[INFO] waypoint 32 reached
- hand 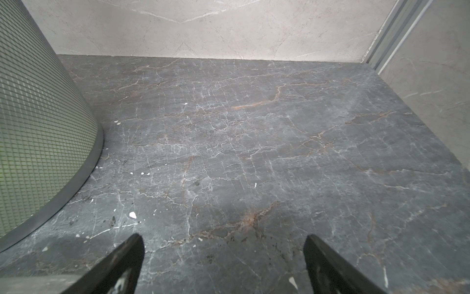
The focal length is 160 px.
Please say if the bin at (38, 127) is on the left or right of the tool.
left

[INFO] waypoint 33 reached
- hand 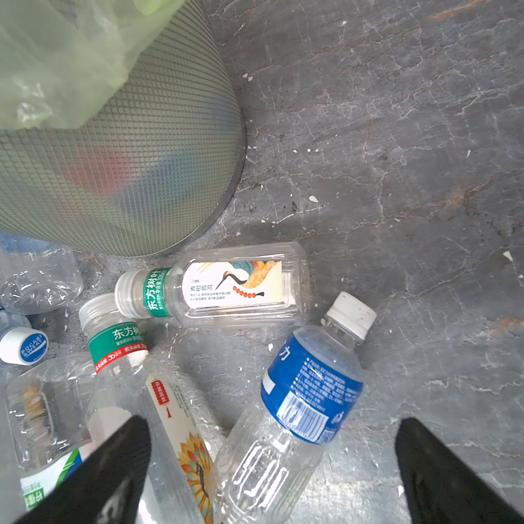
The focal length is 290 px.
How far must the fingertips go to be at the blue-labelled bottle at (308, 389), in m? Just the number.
0.099

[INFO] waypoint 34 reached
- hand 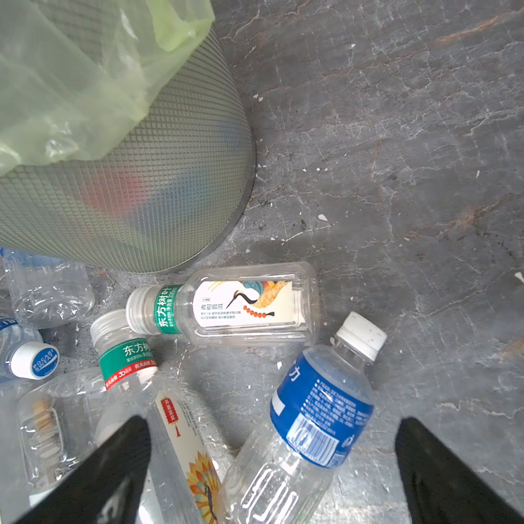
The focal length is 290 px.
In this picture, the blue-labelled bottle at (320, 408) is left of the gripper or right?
right

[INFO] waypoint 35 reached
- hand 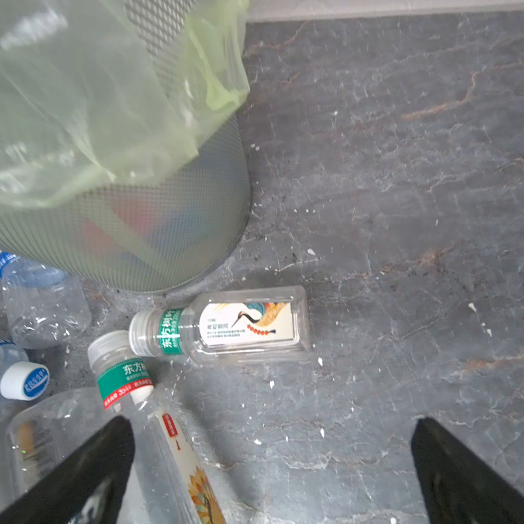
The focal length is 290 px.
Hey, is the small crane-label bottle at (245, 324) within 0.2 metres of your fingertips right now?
yes

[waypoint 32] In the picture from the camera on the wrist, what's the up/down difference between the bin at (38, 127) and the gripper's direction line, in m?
up 0.037

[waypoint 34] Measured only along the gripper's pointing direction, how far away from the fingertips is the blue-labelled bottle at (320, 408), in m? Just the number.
0.065

